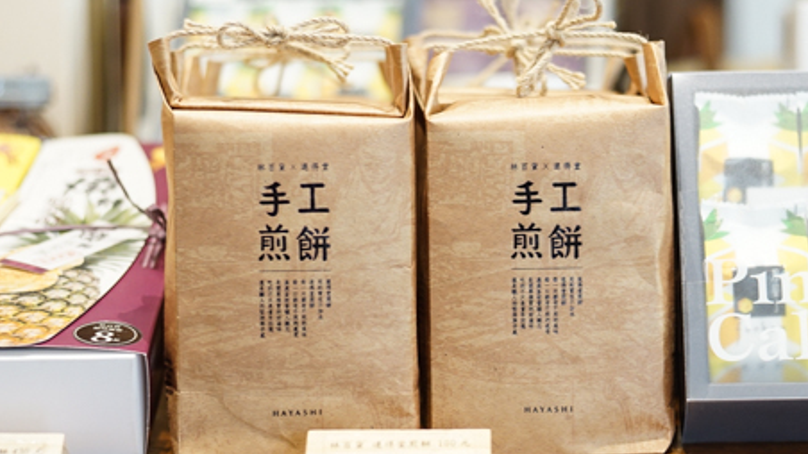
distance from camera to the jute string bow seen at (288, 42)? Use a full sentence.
The camera is separated from the jute string bow seen at (288, 42) by 67.7 centimetres.
